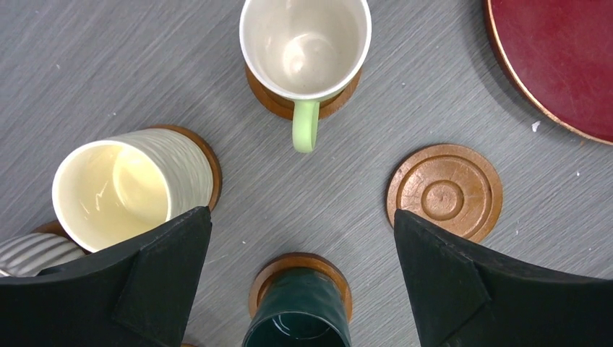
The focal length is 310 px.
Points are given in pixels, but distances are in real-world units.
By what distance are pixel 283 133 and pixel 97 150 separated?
0.156 meters

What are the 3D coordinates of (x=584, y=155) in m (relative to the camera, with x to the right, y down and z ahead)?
(0.265, -0.019, 0.294)

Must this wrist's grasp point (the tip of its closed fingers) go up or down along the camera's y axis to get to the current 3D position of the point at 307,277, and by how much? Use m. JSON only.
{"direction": "down", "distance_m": 0.080}

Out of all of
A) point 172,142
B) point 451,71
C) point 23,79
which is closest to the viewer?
point 172,142

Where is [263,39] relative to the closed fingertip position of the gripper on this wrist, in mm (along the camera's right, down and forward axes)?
(-30, -120, 85)

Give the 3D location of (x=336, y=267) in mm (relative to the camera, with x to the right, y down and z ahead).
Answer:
(32, 96, 328)

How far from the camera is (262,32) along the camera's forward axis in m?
0.227

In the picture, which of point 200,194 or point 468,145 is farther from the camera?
point 468,145

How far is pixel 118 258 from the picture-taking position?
0.083m

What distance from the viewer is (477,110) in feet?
0.966

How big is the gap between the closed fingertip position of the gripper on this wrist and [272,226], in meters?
0.182

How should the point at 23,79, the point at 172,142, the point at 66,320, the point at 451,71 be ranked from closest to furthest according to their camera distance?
the point at 66,320, the point at 172,142, the point at 451,71, the point at 23,79

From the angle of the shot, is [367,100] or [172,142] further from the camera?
[367,100]

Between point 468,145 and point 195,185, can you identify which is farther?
point 468,145

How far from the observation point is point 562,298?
52mm

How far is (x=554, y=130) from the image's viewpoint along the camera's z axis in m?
0.293

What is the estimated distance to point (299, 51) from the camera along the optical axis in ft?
0.946

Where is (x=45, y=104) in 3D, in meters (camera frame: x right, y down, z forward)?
(-0.271, -0.074, 0.321)

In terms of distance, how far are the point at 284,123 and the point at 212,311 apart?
222 millimetres

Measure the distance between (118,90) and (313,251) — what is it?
0.848 ft

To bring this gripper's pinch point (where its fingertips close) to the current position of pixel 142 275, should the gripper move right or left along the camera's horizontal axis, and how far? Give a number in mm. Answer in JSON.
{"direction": "left", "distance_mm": 44}

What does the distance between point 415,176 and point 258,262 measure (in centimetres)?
18.3

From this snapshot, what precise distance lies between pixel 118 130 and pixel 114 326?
297 millimetres

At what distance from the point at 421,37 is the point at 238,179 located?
0.731 ft

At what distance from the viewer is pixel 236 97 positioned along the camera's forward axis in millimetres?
307

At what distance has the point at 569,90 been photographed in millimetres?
284

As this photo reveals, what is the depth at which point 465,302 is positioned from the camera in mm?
83
